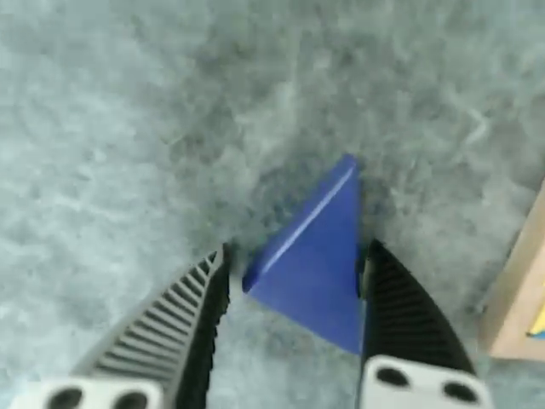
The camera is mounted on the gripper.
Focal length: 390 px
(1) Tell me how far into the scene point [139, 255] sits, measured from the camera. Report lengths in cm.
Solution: 12.8 centimetres
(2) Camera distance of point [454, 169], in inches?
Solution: 4.5 inches
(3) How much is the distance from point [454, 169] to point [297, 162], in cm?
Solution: 4.6 centimetres
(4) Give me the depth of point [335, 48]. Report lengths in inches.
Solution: 3.9 inches
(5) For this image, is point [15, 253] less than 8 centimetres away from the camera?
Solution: nope
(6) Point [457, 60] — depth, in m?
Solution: 0.101 metres
